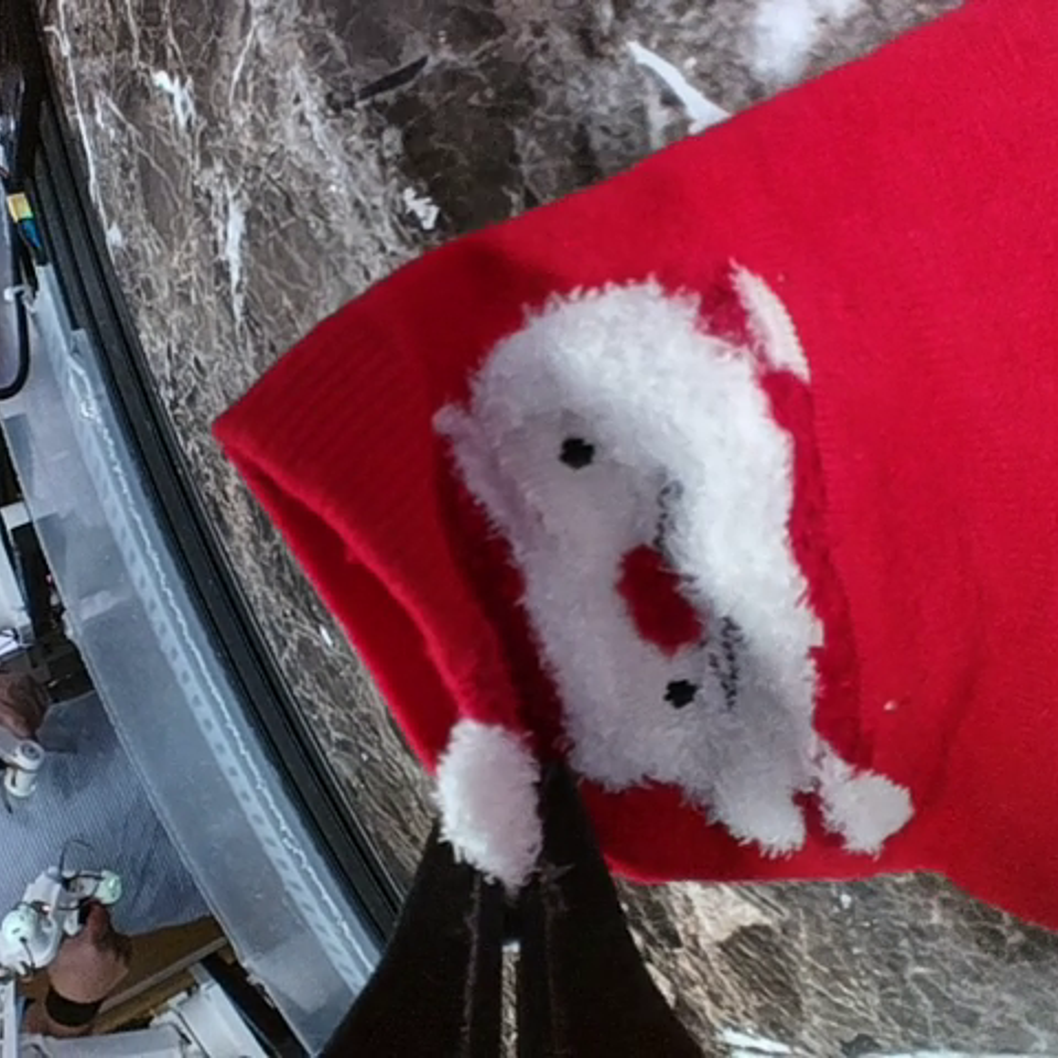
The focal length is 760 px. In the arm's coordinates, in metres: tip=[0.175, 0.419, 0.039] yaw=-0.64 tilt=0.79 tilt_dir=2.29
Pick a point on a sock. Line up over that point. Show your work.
Sock: at (776, 479)
Where the gripper would land: (627, 718)
Error right in the image ~ 0.016 m
Error up in the image ~ 0.038 m
Image right, in the arm's axes = (cos(yaw), sin(yaw)) = (cos(-0.64), sin(-0.64)) = (0.802, -0.597)
Image up, in the arm's axes = (-sin(yaw), cos(yaw)) = (0.597, 0.802)
Move = error right * image right + error up * image up = 0.016 * (0.802, -0.597) + 0.038 * (0.597, 0.802) = (0.036, 0.021) m
Goal = tip + move = (0.175, 0.419) + (0.036, 0.021) = (0.211, 0.440) m
Distance to move = sqrt(0.036**2 + 0.021**2) = 0.042 m
Lined up already (within 0.02 m)? 0.042 >= 0.02, so no
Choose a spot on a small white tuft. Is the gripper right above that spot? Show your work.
Small white tuft: at (488, 772)
Where the gripper would land: (627, 718)
Error right in the image ~ 0.004 m
Error up in the image ~ 0.013 m, after correcting for the viewing angle (in raw pixels, the point is below the landing spot)
Image right, in the arm's axes = (cos(yaw), sin(yaw)) = (cos(-0.64), sin(-0.64)) = (0.802, -0.597)
Image up, in the arm's axes = (-sin(yaw), cos(yaw)) = (0.597, 0.802)
Move = error right * image right + error up * image up = 0.004 * (0.802, -0.597) + 0.013 * (0.597, 0.802) = (0.011, 0.008) m
Goal = tip + move = (0.175, 0.419) + (0.011, 0.008) = (0.186, 0.427) m
Distance to move = sqrt(0.011**2 + 0.008**2) = 0.014 m
Lined up (within 0.02 m)? 0.014 < 0.02, so yes
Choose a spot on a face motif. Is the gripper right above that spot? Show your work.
Face motif: at (620, 446)
Where the gripper would land: (627, 718)
Error right in the image ~ 0.001 m
Error up in the image ~ 0.038 m
Image right, in the arm's axes = (cos(yaw), sin(yaw)) = (cos(-0.64), sin(-0.64)) = (0.802, -0.597)
Image up, in the arm's axes = (-sin(yaw), cos(yaw)) = (0.597, 0.802)
Move = error right * image right + error up * image up = 0.001 * (0.802, -0.597) + 0.038 * (0.597, 0.802) = (0.023, 0.030) m
Goal = tip + move = (0.175, 0.419) + (0.023, 0.030) = (0.198, 0.449) m
Distance to move = sqrt(0.023**2 + 0.030**2) = 0.038 m
Lined up (within 0.02 m)? 0.038 >= 0.02, so no
